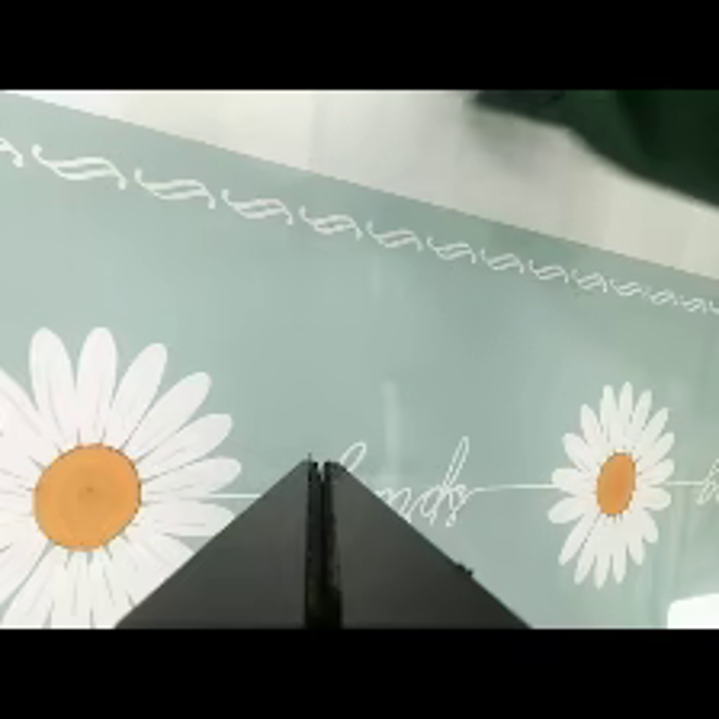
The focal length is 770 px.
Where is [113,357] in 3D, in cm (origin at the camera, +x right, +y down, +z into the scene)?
(-7.8, -0.5, 27.4)

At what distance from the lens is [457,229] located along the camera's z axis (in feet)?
1.19

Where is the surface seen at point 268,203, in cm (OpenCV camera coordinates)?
(-2.6, -6.6, 30.4)

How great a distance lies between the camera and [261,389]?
12.20 inches

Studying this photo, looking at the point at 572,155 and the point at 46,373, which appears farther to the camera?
the point at 572,155

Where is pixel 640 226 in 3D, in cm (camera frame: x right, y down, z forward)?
(17.5, -8.4, 44.3)

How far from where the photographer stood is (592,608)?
1.484 feet

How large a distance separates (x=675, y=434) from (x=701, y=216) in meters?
0.14

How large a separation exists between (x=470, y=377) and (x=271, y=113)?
0.516ft

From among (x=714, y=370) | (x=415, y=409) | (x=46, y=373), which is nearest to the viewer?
(x=46, y=373)

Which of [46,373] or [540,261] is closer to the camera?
[46,373]

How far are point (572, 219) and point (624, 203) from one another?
4.5 cm

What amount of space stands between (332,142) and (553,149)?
0.14 m

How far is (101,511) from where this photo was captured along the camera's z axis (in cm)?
27.5

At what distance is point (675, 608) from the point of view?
504 mm

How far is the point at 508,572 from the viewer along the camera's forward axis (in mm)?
407

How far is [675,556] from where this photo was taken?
0.50 m

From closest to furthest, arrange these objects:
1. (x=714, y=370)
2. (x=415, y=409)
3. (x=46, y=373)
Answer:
(x=46, y=373)
(x=415, y=409)
(x=714, y=370)

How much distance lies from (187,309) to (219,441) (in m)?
0.05

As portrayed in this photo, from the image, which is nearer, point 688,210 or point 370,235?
point 370,235

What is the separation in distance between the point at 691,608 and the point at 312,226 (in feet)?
1.26

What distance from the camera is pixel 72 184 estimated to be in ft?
0.85

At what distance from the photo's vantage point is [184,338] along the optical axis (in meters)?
0.29
